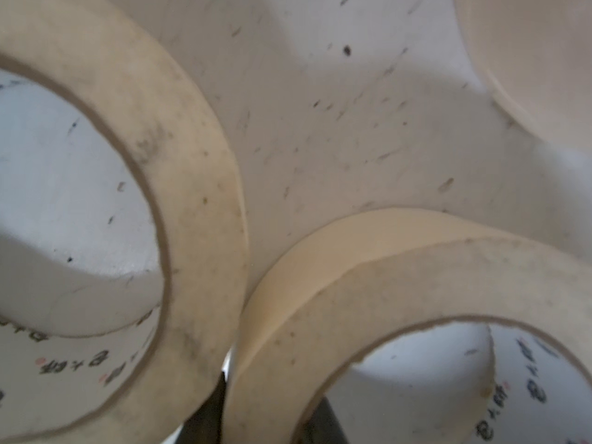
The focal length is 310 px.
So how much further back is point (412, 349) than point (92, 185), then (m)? Approximately 0.034 m.
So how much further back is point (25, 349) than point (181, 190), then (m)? Approximately 0.031 m.
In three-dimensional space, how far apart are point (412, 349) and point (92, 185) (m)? Approximately 0.121 m.
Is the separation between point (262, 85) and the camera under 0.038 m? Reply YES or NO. NO.
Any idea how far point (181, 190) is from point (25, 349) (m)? Approximately 0.082 m.
